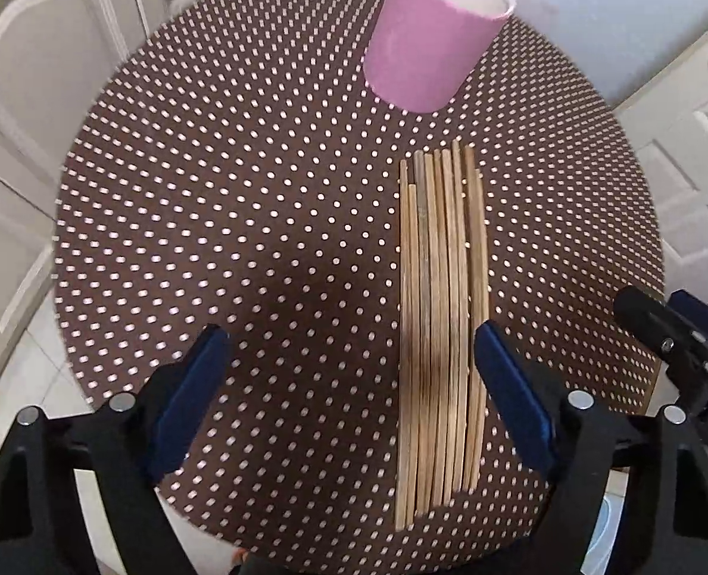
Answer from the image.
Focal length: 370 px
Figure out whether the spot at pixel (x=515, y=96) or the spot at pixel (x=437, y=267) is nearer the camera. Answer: The spot at pixel (x=437, y=267)
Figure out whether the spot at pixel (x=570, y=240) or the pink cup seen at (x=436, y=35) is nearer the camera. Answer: The pink cup seen at (x=436, y=35)
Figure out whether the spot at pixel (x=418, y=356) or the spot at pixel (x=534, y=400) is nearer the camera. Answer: The spot at pixel (x=534, y=400)
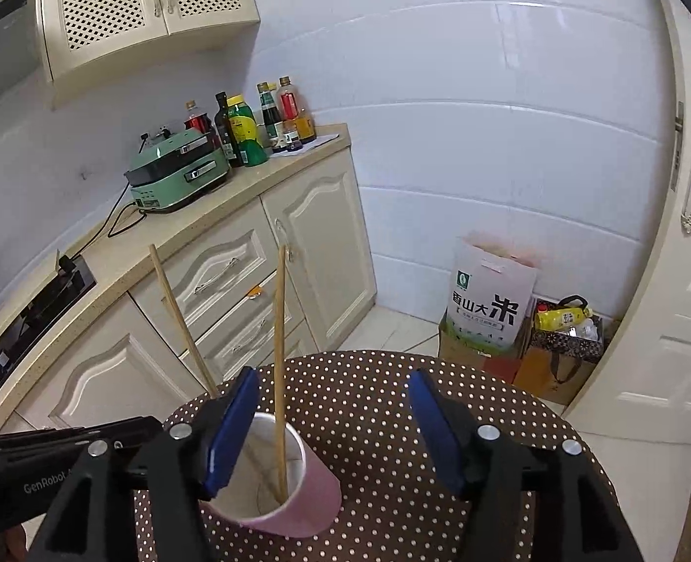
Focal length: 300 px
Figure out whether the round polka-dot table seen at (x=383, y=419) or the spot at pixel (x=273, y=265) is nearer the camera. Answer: The round polka-dot table seen at (x=383, y=419)
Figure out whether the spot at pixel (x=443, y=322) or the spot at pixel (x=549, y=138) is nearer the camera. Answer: The spot at pixel (x=549, y=138)
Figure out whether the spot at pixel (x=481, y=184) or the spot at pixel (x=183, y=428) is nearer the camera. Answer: The spot at pixel (x=183, y=428)
